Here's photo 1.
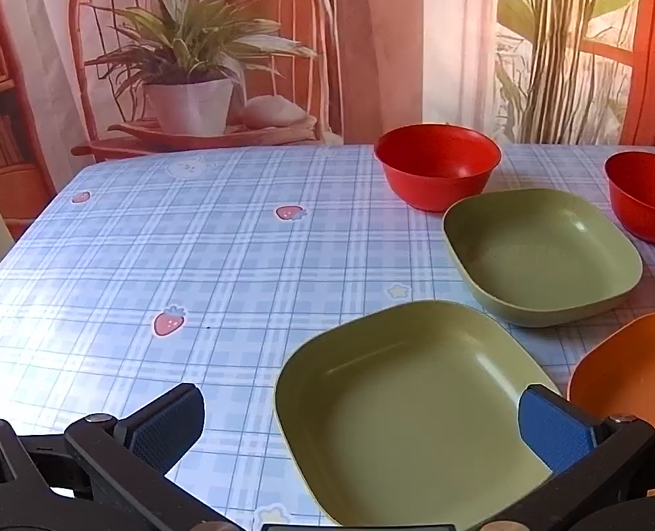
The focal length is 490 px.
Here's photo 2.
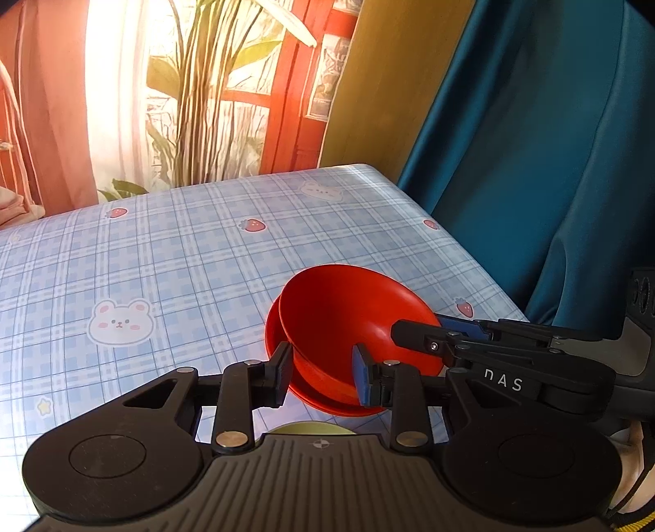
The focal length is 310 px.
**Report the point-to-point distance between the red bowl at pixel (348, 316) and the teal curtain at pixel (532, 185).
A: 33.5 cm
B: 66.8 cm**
A

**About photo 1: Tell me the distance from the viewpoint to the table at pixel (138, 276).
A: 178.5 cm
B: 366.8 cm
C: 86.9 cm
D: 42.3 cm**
D

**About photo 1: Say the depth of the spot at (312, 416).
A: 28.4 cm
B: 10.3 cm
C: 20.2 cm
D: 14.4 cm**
A

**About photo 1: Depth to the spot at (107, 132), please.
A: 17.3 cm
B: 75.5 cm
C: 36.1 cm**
B

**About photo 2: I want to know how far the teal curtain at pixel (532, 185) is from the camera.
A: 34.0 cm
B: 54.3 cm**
A

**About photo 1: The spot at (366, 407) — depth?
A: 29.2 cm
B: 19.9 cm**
A

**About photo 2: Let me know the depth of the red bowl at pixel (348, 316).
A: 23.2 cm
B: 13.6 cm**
A

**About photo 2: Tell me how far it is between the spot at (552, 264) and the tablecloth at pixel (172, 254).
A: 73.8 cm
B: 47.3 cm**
B

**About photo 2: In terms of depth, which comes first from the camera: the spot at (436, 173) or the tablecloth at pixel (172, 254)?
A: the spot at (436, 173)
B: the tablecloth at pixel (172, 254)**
B

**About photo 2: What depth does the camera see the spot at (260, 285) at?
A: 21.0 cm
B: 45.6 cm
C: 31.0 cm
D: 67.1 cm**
C

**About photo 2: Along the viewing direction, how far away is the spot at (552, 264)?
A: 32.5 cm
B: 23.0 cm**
A

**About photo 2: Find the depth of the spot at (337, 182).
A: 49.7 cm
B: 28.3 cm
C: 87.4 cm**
A

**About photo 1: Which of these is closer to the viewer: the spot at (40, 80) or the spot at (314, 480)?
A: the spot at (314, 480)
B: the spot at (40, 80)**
A

